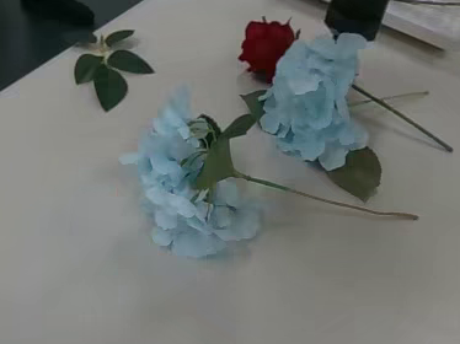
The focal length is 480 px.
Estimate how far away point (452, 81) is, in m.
0.76
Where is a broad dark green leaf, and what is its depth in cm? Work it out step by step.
Pixel: (362, 175)
Endpoints: (347, 159), (374, 191)
Size in pixels = √((374 - 347)² + (191 - 159)²) = 42 px
Physical size ≈ 5.2 cm
Depth = focal length × physical size / size in pixels = 480 × 5.2 / 42 = 59.4 cm
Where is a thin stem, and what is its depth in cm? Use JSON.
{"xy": [368, 95], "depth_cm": 67.7}
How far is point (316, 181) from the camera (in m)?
0.56
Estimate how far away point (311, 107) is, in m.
0.51
